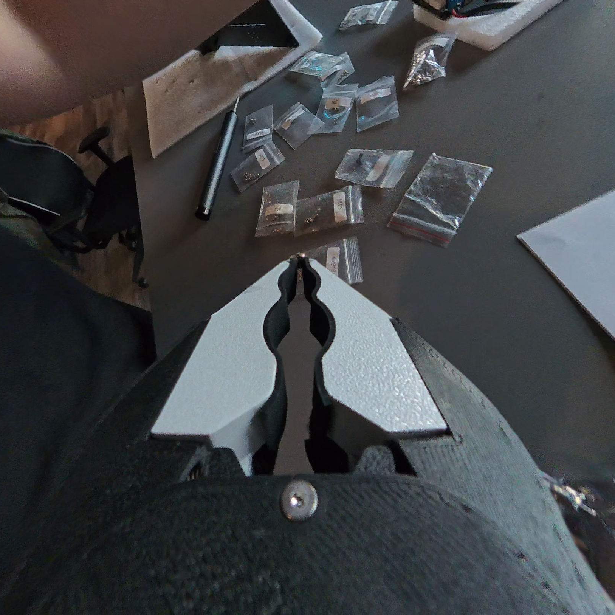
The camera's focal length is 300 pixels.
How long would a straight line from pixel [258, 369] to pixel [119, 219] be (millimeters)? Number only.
1740
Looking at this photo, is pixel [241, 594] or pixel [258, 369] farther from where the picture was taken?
pixel [258, 369]
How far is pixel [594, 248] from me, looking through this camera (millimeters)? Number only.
185
